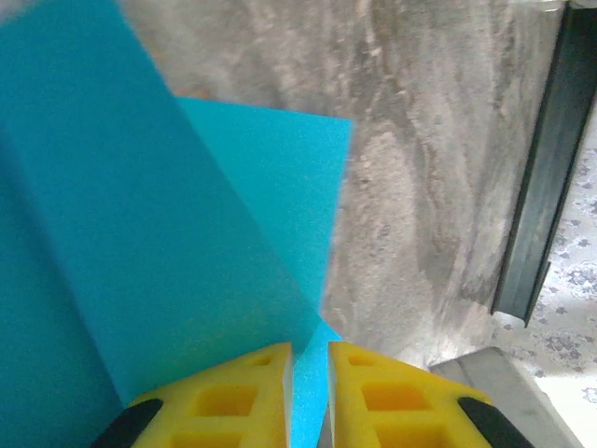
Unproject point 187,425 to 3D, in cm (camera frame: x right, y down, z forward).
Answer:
(-1.8, 3.1, 5.7)

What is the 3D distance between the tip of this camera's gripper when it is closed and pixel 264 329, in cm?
1.4

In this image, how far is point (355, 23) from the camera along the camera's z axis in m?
0.09

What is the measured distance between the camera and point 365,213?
12.5 centimetres

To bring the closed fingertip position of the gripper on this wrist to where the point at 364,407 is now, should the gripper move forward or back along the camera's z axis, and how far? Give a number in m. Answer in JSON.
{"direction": "back", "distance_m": 0.032}

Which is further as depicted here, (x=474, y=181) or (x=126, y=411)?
(x=474, y=181)

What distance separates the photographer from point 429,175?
0.17m

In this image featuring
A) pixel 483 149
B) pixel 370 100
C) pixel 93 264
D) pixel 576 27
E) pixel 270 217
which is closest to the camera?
pixel 93 264

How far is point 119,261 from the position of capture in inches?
2.49

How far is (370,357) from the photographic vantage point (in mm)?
79

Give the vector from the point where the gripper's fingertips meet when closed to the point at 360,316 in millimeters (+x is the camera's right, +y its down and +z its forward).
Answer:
(22, 2, 53)

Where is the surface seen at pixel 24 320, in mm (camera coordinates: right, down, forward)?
(-42, 15, 55)

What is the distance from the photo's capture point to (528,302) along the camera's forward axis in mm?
446

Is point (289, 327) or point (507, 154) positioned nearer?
point (289, 327)

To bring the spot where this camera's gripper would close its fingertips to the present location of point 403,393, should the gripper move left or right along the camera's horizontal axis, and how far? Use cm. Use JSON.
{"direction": "right", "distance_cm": 1.8}

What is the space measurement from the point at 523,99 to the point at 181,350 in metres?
0.32

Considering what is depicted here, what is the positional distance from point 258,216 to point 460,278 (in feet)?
0.77

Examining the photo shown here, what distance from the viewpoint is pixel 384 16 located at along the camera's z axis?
4.06 inches

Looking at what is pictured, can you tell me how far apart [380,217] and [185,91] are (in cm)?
9.1

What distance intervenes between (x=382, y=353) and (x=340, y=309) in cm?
6.5

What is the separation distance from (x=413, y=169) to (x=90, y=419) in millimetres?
132

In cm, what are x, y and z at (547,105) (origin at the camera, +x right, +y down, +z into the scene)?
(24.2, -11.9, 35.9)

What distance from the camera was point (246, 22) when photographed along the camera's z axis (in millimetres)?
68

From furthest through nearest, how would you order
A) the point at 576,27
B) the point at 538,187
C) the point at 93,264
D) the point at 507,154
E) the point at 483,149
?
1. the point at 538,187
2. the point at 576,27
3. the point at 507,154
4. the point at 483,149
5. the point at 93,264

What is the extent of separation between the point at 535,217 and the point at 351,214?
0.38 meters

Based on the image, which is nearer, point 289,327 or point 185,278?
point 185,278

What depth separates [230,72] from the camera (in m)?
0.07
